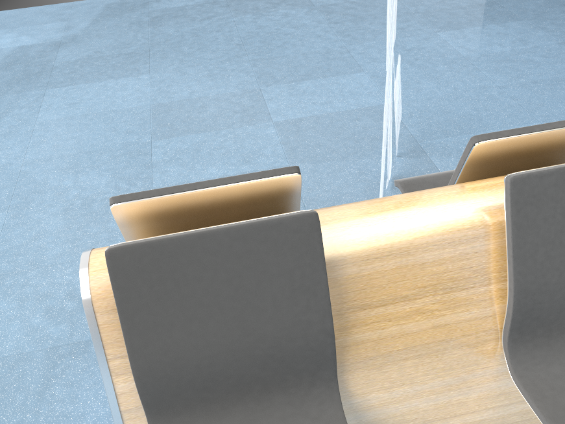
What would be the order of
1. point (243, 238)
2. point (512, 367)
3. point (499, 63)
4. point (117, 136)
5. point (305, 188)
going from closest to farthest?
point (243, 238) < point (512, 367) < point (305, 188) < point (117, 136) < point (499, 63)

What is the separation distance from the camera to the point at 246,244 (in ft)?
4.34

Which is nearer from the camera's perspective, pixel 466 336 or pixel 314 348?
pixel 314 348

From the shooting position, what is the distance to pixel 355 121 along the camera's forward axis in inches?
135

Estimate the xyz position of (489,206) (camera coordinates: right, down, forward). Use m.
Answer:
(0.54, -0.01, 1.49)

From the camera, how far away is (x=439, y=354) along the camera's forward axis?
157cm

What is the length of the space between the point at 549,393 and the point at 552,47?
10.8 feet

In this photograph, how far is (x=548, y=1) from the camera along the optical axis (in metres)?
4.80

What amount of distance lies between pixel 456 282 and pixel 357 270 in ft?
0.91

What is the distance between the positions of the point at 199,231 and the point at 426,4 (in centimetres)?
434

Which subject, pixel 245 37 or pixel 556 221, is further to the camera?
pixel 245 37

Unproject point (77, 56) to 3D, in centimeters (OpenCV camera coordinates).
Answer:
(-163, -124, 458)

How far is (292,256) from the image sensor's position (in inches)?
53.0

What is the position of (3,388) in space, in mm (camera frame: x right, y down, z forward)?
(-1007, 638, 2099)

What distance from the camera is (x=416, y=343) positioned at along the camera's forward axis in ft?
5.08

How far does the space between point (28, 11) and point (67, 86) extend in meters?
2.00

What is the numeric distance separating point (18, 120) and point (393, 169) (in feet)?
8.05

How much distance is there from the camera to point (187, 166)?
10.4ft

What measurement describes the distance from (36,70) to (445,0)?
345 centimetres

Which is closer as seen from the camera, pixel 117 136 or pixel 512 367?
pixel 512 367

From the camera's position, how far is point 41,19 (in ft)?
17.6

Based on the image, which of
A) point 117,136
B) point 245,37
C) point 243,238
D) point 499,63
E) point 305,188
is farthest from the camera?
point 245,37

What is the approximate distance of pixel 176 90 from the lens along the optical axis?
3952 millimetres
